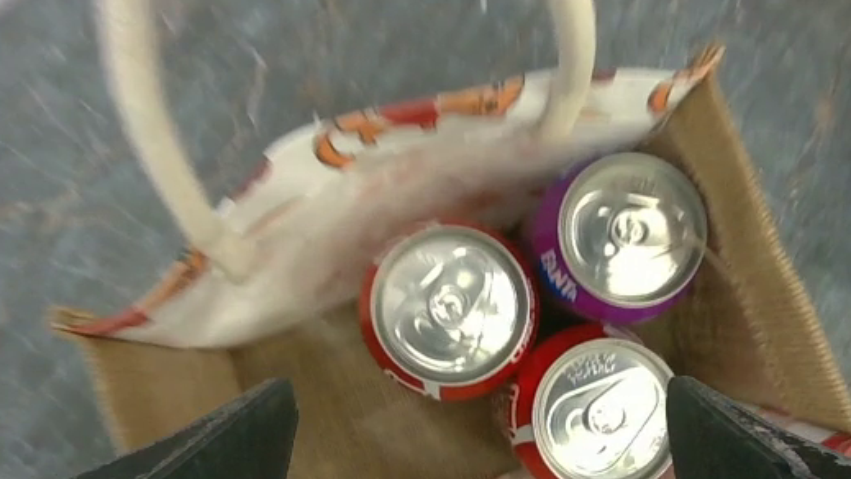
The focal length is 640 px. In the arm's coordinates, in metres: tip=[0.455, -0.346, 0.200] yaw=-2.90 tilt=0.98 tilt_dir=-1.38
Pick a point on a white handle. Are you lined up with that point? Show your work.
White handle: pixel (169, 166)
Spot straight below the gripper: (464, 381)
Offset right in the picture ≈ -0.071 m
Offset up in the picture ≈ 0.051 m
Picture right, in the arm's axes = (cos(yaw), sin(yaw)) = (cos(-2.90), sin(-2.90)) = (-0.971, -0.239)
Picture up, in the arm's axes = (-sin(yaw), cos(yaw)) = (0.239, -0.971)
Move = offset right × picture right + offset up × picture up = -0.071 × (-0.971, -0.239) + 0.051 × (0.239, -0.971) = (0.081, -0.033) m
New position = tip + move = (0.455, -0.346) + (0.081, -0.033) = (0.536, -0.379) m
Length of the move = √(0.081² + (-0.033)²) = 0.087 m
Lined up (within 0.02 m)? 0.087 ≥ 0.02, so no
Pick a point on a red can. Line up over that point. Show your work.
Red can: pixel (450, 305)
Spot straight below the gripper: (464, 381)
Offset right in the picture ≈ -0.005 m
Offset up in the picture ≈ 0.026 m
Picture right, in the arm's axes = (cos(yaw), sin(yaw)) = (cos(-2.90), sin(-2.90)) = (-0.971, -0.239)
Picture up, in the arm's axes = (-sin(yaw), cos(yaw)) = (0.239, -0.971)
Move = offset right × picture right + offset up × picture up = -0.005 × (-0.971, -0.239) + 0.026 × (0.239, -0.971) = (0.011, -0.024) m
New position = tip + move = (0.455, -0.346) + (0.011, -0.024) = (0.466, -0.370) m
Length of the move = √(0.011² + (-0.024)²) = 0.026 m
Lined up to begin with (within 0.02 m)? 0.026 ≥ 0.02, so no
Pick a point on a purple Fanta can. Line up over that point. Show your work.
Purple Fanta can: pixel (617, 230)
Spot straight below the gripper: (464, 381)
Offset right in the picture ≈ 0.054 m
Offset up in the picture ≈ 0.053 m
Picture right, in the arm's axes = (cos(yaw), sin(yaw)) = (cos(-2.90), sin(-2.90)) = (-0.971, -0.239)
Picture up, in the arm's axes = (-sin(yaw), cos(yaw)) = (0.239, -0.971)
Move = offset right × picture right + offset up × picture up = 0.054 × (-0.971, -0.239) + 0.053 × (0.239, -0.971) = (-0.040, -0.064) m
New position = tip + move = (0.455, -0.346) + (-0.040, -0.064) = (0.415, -0.410) m
Length of the move = √((-0.040)² + (-0.064)²) = 0.075 m
Lined up to begin with (within 0.02 m)? 0.075 ≥ 0.02, so no
